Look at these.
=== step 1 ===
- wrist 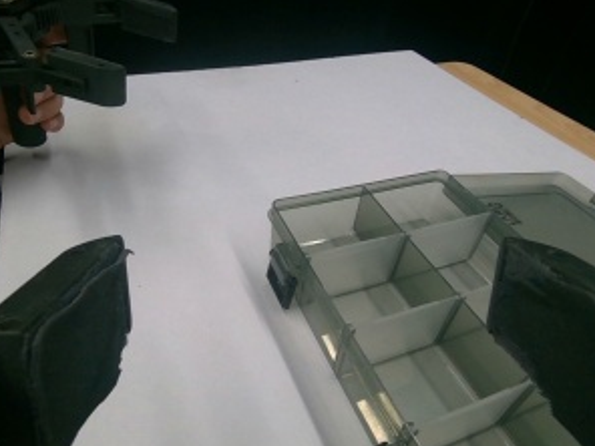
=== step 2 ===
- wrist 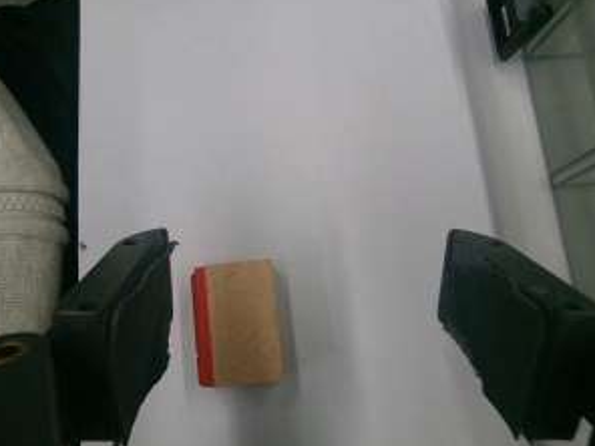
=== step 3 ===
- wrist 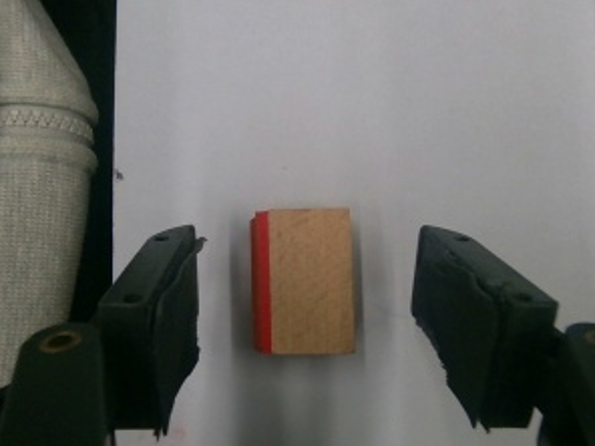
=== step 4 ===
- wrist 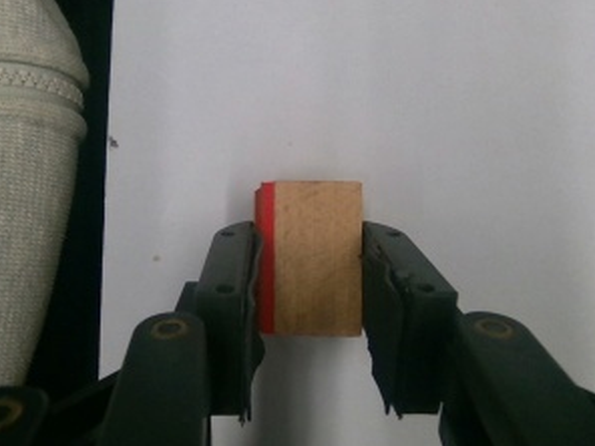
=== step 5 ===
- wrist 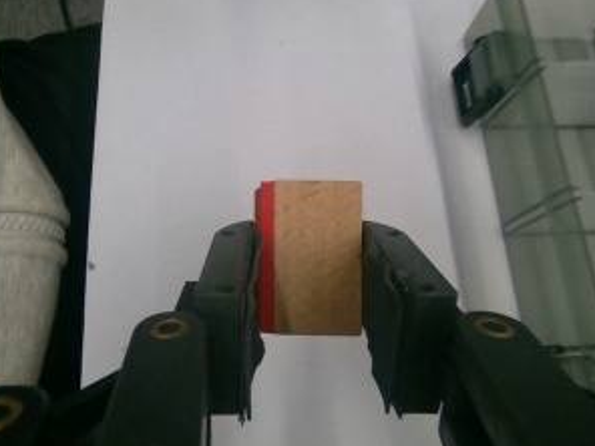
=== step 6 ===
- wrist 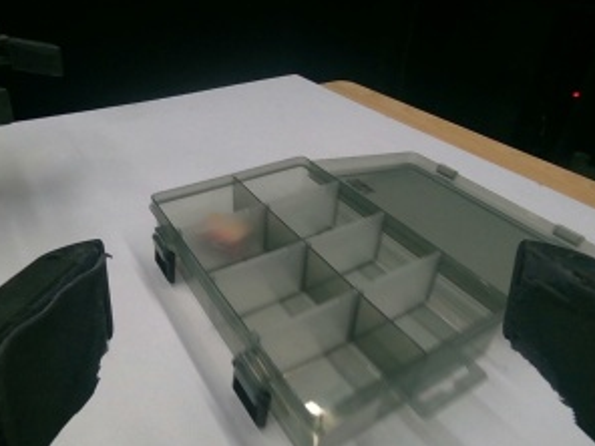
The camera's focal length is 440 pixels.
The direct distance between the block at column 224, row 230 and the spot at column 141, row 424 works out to 12.7 cm.
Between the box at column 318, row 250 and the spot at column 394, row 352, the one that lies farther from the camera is the box at column 318, row 250.
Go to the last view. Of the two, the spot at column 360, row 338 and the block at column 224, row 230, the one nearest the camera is the spot at column 360, row 338.
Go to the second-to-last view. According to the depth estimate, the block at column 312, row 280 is 8.6 cm from the camera.
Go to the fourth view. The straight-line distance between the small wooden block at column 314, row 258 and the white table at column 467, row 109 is 6.9 cm.
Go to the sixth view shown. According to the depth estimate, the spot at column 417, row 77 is 140.2 cm from the camera.
